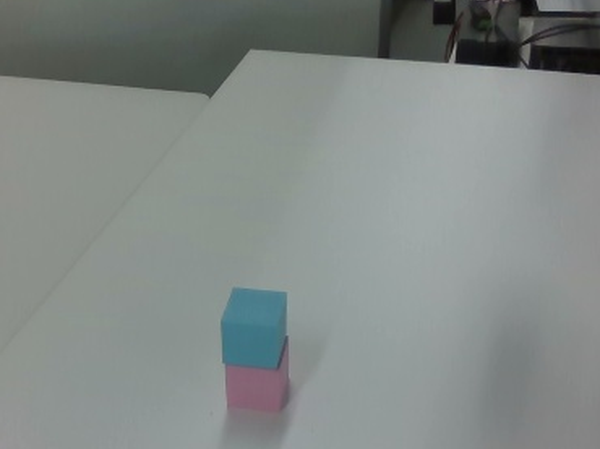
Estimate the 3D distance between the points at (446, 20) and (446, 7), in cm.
1.4
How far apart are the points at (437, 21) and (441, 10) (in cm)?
1.4
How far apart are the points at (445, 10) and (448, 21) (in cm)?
1.3
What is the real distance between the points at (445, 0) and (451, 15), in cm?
2.0
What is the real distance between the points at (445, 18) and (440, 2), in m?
0.02
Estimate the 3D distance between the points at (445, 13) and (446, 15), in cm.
0.2
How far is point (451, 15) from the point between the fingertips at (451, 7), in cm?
5.1
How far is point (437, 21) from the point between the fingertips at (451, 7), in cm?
5.5
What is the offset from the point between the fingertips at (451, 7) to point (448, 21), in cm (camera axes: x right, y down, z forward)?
-1.5, 2.9, -4.5
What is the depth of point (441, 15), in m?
1.00
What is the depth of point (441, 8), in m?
0.99
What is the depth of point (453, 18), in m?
1.00
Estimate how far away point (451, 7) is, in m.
0.99
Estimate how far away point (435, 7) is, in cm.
99.3
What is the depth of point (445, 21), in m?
1.00
